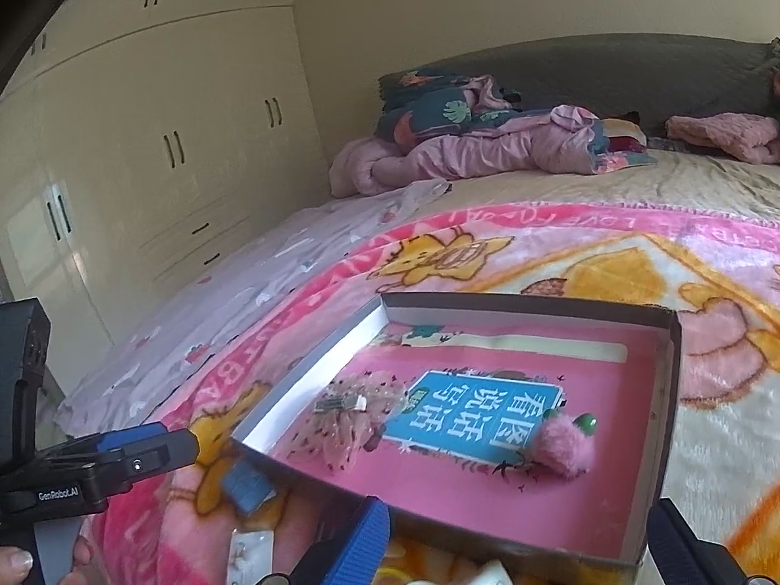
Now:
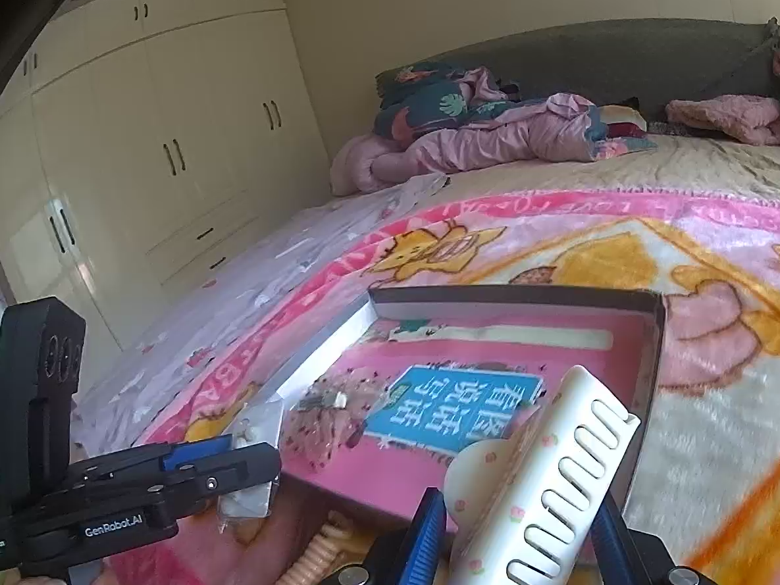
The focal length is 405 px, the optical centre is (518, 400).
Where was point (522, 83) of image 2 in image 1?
[524, 93]
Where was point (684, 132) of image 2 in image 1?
[683, 148]
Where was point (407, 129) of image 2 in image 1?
[409, 134]
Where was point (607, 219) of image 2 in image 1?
[613, 234]
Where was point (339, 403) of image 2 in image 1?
[359, 405]
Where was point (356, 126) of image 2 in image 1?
[357, 128]
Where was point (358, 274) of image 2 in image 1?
[364, 276]
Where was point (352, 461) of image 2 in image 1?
[370, 464]
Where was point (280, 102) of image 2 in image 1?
[281, 100]
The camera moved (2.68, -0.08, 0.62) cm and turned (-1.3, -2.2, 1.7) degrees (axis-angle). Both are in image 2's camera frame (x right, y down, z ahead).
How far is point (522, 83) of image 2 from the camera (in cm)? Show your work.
In image 1: (524, 93)
Lens distortion: too large to triangulate
Estimated depth ≈ 156.2 cm
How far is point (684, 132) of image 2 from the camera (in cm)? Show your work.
In image 1: (683, 148)
Lens distortion: too large to triangulate
Estimated depth ≈ 129.5 cm
